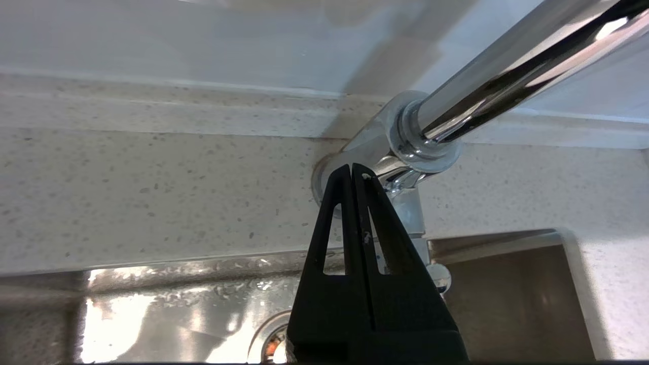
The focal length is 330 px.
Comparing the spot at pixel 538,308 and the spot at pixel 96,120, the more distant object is the spot at pixel 538,308.
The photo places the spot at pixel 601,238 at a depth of 13.8 in.
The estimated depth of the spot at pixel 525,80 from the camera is 4.1 in.
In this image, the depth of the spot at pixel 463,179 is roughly 12.5 in.
